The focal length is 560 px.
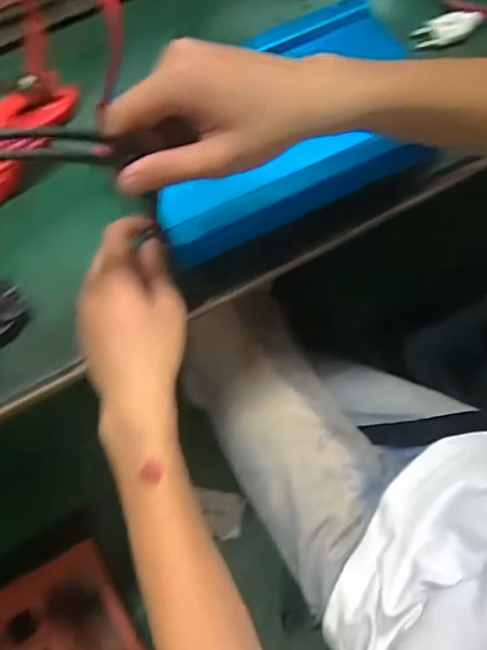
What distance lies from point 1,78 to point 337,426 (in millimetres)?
539

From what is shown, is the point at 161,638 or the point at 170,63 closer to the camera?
the point at 170,63

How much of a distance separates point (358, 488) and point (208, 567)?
0.251 m

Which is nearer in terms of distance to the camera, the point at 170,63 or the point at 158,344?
the point at 170,63

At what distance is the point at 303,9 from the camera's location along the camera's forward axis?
0.693 metres

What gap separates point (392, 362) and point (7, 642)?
908 mm

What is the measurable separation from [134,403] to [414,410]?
0.376 m

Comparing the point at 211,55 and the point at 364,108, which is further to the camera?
the point at 364,108

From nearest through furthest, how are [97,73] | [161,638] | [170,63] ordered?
[170,63]
[161,638]
[97,73]

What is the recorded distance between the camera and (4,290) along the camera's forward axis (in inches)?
19.80

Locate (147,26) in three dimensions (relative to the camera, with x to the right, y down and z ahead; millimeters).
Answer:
(-117, -364, 688)

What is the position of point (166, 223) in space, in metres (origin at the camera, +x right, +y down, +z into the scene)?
(-0.062, -0.081, 0.446)

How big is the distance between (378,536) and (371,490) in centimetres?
4.8

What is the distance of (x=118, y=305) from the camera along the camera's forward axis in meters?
0.411

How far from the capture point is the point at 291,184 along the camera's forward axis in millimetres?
457

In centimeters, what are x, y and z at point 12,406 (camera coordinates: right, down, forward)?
(-18.9, 6.6, 45.9)

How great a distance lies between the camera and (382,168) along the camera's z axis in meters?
0.493

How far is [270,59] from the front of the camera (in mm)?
357

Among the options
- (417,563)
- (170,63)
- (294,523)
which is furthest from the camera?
(294,523)

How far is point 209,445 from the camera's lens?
0.811 meters

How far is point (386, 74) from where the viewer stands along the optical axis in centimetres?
38.1

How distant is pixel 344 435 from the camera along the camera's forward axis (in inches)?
24.62

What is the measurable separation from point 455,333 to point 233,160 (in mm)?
975
